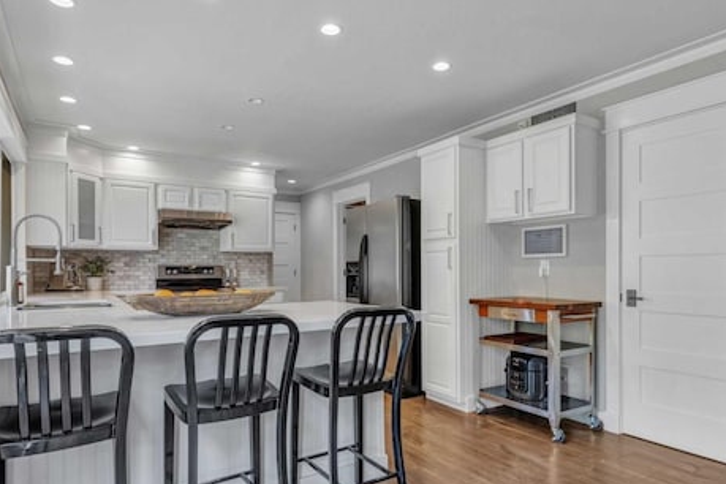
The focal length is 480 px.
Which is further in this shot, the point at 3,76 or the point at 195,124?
the point at 195,124

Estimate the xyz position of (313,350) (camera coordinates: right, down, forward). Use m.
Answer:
(-0.25, 0.56, 2.44)

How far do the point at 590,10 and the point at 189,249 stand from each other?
495 cm

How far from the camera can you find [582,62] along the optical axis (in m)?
3.15

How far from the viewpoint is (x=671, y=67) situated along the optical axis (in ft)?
10.1

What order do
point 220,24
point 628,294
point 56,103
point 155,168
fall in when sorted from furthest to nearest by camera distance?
point 155,168 → point 56,103 → point 628,294 → point 220,24

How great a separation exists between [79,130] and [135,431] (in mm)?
3722

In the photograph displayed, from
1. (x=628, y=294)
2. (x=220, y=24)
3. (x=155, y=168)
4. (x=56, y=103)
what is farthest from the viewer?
(x=155, y=168)

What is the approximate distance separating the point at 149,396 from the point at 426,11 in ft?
7.36

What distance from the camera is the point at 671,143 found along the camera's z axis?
306 cm

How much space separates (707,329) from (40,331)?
10.9 feet

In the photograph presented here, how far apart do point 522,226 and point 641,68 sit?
1.40 meters

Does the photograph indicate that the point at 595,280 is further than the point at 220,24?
Yes

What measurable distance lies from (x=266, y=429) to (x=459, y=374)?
6.71ft

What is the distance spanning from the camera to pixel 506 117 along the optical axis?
4.14 m

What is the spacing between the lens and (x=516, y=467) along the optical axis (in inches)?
106

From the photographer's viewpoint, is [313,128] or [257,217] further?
[257,217]

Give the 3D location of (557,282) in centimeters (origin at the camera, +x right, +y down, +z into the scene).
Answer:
(152, 32, 375)

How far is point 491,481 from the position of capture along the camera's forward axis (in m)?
2.51

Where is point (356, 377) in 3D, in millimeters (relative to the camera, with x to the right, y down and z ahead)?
(-27, 584, 2041)

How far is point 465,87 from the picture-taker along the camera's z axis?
11.7ft

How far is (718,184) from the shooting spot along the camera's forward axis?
9.27 feet

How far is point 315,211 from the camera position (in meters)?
7.30
